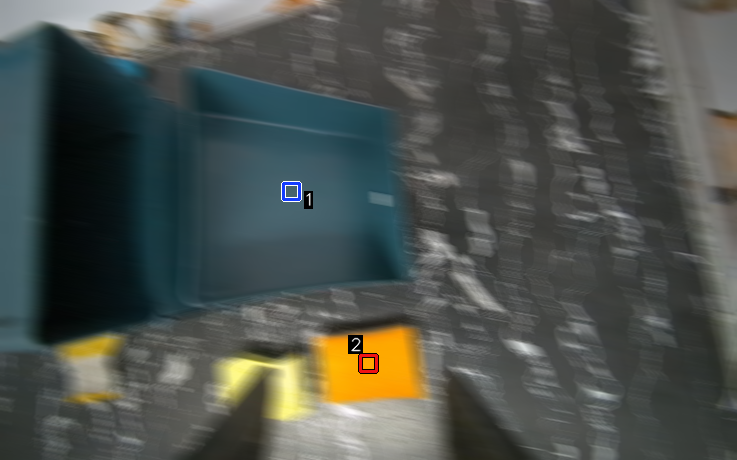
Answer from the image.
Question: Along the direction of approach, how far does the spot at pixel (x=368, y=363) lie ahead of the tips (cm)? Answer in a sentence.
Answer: That'd be 14.1 cm.

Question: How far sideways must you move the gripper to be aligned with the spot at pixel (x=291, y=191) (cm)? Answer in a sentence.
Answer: My estimate is 7.5 cm to the left.

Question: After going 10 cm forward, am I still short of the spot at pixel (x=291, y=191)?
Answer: yes

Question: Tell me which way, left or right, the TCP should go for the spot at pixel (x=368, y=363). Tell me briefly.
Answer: right

